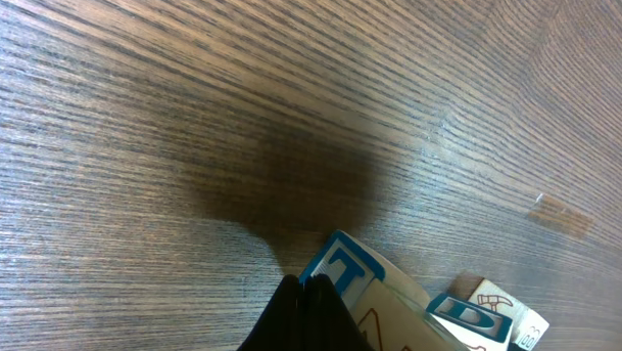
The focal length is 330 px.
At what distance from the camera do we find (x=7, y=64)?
69 mm

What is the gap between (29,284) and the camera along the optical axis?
3.33 inches

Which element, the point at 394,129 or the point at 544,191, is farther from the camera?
the point at 544,191

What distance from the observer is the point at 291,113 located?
0.103 meters

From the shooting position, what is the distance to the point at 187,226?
10.0 centimetres

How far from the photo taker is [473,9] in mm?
122

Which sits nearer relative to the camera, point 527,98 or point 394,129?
point 394,129

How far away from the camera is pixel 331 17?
0.098 m

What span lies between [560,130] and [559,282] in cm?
13.7

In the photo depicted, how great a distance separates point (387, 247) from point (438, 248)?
3.4 centimetres

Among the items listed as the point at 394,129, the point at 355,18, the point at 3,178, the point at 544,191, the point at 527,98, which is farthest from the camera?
the point at 544,191

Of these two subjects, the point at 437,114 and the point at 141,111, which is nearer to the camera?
the point at 141,111

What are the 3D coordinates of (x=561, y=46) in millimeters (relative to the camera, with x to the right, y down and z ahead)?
(116, -60, 153)

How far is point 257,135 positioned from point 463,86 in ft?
0.285

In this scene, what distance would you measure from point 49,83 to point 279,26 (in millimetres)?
57

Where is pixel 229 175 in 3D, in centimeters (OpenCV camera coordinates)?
(-2.5, 0.0, 10.0)

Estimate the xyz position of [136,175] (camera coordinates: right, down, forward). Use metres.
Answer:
(-0.047, 0.000, 0.089)

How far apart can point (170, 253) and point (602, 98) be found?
23.3 centimetres

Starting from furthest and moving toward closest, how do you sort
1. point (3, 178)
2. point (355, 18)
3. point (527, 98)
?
point (527, 98) > point (355, 18) > point (3, 178)

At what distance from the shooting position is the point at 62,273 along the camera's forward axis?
0.088 meters

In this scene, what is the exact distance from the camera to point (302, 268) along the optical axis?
12.6 cm

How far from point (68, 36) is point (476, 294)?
0.215 metres

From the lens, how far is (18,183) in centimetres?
7.6
